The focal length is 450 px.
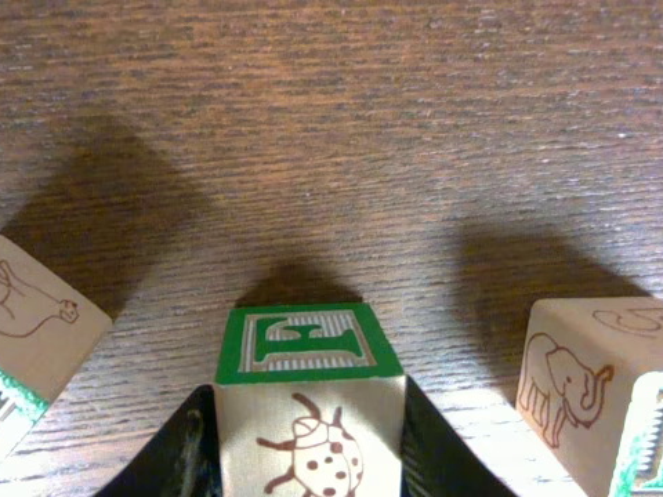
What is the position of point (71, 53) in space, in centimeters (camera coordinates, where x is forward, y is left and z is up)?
(8.0, 4.9, 3.7)

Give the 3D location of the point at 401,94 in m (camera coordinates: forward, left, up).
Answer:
(0.090, -0.014, 0.030)

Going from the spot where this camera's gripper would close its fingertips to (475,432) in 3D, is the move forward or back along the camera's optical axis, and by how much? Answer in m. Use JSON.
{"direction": "forward", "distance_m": 0.018}

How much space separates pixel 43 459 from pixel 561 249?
12.9 centimetres

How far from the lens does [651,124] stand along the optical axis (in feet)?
0.322

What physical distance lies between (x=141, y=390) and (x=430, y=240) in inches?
2.87

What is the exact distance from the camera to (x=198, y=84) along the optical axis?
0.276 ft

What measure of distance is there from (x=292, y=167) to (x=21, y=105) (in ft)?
0.176

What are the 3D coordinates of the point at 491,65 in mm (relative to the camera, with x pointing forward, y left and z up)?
(91, -31, 36)

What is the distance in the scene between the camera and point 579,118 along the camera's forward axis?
96 mm

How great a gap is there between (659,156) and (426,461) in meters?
0.082

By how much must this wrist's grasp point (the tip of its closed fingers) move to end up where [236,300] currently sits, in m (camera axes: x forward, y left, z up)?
(0.002, 0.011, 0.023)

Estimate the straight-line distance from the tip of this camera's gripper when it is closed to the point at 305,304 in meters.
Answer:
0.022

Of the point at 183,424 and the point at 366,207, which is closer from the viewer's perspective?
the point at 183,424

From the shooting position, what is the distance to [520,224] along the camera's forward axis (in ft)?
0.329

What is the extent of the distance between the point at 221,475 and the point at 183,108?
0.069 m

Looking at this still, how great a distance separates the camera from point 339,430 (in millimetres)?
78

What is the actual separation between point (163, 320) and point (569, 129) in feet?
0.310

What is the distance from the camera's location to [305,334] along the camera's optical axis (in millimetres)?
88

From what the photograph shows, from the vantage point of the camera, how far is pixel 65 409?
0.098 meters

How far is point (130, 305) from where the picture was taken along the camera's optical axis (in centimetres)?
9.4

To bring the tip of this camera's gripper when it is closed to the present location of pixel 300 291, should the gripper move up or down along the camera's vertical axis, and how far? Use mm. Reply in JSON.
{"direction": "up", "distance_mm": 24}

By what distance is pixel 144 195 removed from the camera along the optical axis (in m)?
0.088

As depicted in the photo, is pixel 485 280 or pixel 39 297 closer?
pixel 39 297
